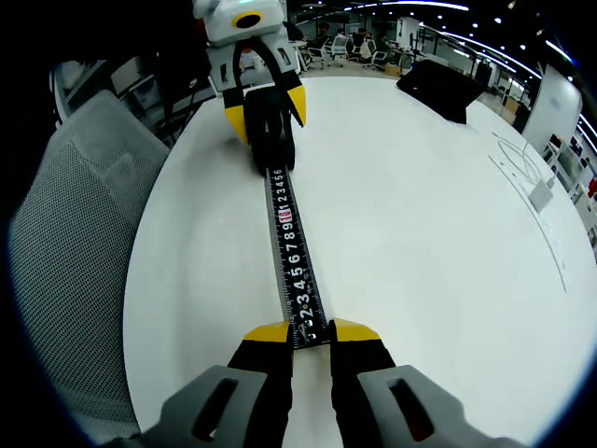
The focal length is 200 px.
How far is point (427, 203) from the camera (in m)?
0.17
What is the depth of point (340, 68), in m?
3.16
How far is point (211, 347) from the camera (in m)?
0.12
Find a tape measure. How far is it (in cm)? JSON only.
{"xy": [297, 285], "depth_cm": 13.4}
